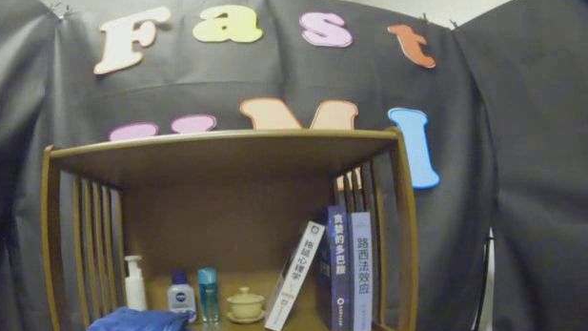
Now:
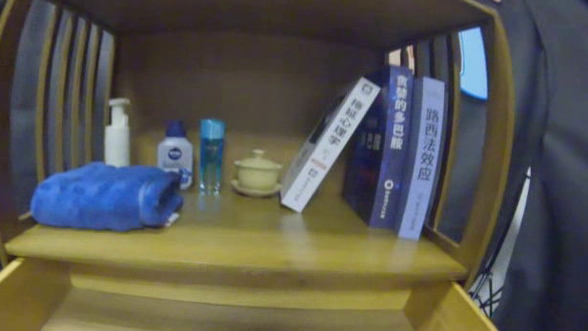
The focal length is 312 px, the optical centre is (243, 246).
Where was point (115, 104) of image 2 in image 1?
[130, 259]
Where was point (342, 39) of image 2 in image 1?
[295, 178]
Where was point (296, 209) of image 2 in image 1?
[276, 329]
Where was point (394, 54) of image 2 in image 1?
[339, 180]
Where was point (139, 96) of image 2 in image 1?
[145, 245]
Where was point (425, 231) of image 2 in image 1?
[375, 327]
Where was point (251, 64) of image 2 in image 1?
[228, 213]
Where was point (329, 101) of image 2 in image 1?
[293, 237]
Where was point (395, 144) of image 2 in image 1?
[340, 270]
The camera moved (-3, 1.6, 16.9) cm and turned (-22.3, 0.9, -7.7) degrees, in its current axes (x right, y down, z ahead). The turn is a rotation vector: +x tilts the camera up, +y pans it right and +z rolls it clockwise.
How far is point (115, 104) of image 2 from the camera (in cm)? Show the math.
Same point in image 1: (130, 259)
Lens distortion: too large to triangulate
Depth ≈ 43.0 cm
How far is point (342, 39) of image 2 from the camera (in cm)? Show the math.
Same point in image 1: (295, 178)
Lens distortion: too large to triangulate
Depth ≈ 44.7 cm
